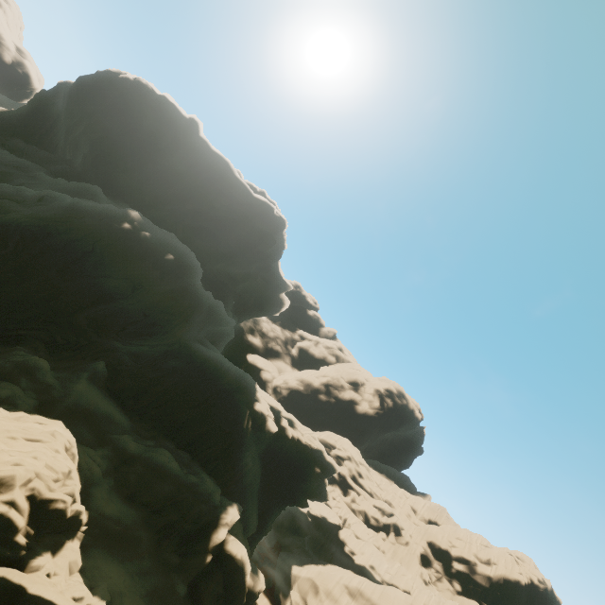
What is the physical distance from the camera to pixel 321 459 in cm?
3997

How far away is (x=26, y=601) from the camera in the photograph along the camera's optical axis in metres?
11.0

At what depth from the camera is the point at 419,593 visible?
3816 cm

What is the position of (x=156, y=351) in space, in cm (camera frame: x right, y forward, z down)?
(-1517, 3142, 506)

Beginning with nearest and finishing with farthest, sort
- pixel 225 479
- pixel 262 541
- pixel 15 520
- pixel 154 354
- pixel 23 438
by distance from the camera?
1. pixel 15 520
2. pixel 23 438
3. pixel 225 479
4. pixel 154 354
5. pixel 262 541

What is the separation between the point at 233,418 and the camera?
3045cm

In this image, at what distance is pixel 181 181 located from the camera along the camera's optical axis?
4472 cm

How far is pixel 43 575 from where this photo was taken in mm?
12109

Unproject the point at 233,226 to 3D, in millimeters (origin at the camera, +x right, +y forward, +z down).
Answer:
(-10804, 47688, -11996)

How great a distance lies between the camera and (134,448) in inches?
872

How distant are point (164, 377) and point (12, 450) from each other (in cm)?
1624

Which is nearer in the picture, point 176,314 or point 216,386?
point 176,314

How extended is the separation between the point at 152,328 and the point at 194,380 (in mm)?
6714

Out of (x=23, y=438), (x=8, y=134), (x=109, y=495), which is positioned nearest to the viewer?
(x=23, y=438)

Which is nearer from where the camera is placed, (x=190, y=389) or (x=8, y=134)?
(x=190, y=389)

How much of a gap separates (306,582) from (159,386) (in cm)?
3293

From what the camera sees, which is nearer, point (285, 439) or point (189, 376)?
point (189, 376)

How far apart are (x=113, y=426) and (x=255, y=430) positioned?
14.4 metres

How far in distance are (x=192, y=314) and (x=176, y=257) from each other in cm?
587

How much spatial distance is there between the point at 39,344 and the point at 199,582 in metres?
21.9

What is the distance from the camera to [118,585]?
1548 centimetres

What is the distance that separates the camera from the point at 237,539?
84.6 feet

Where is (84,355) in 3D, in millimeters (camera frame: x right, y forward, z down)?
(-18503, 25688, 4535)
